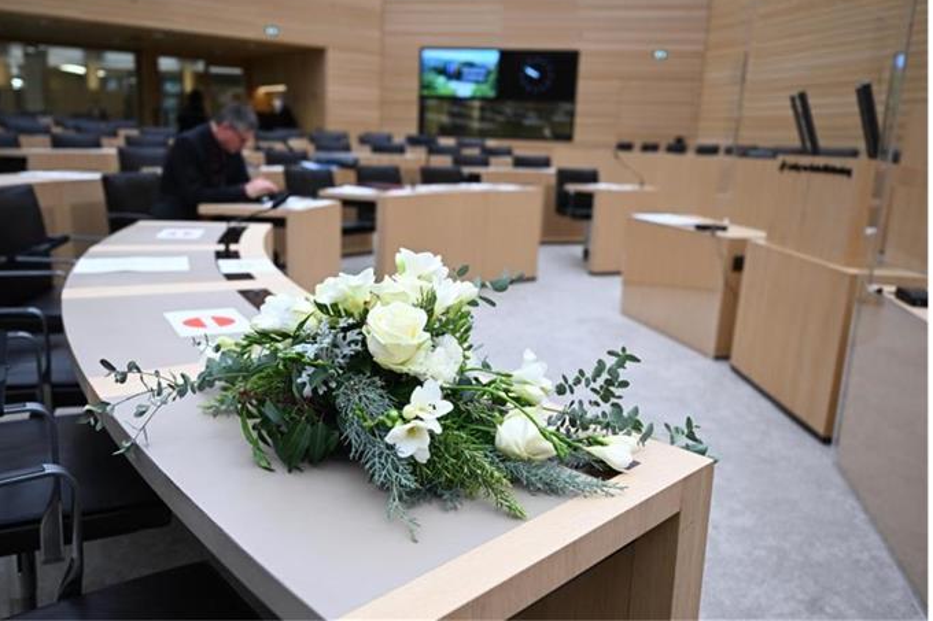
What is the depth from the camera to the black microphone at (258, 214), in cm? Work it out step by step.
Edges: (230, 216), (284, 223)
True span parallel to the image plane ≈ 30.8 cm
Apparent span = √((284 − 230)² + (223 − 216)²) = 54 px
Focal length ≈ 700 px
Distance from the camera = focal length × true span / apparent span = 700 × 30.8 / 54 = 399.3 cm
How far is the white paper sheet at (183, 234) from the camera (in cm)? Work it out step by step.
Edges: (156, 234), (204, 234)
True span parallel to the image plane ≈ 21.6 cm
Apparent span = 204 − 156 = 48 px
Distance from the camera = focal length × true span / apparent span = 700 × 21.6 / 48 = 315.0 cm
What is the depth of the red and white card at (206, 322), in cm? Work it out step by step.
Edges: (169, 325), (248, 320)
True span parallel to the image plane ≈ 20.6 cm
Apparent span = √((248 − 169)² + (325 − 320)²) = 79 px
Distance from the camera = focal length × true span / apparent span = 700 × 20.6 / 79 = 182.5 cm
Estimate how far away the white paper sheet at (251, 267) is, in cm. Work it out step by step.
Edges: (218, 268), (276, 266)
True span parallel to the image plane ≈ 21.3 cm
Apparent span = √((276 − 218)² + (268 − 266)²) = 58 px
Distance from the camera = focal length × true span / apparent span = 700 × 21.3 / 58 = 257.1 cm
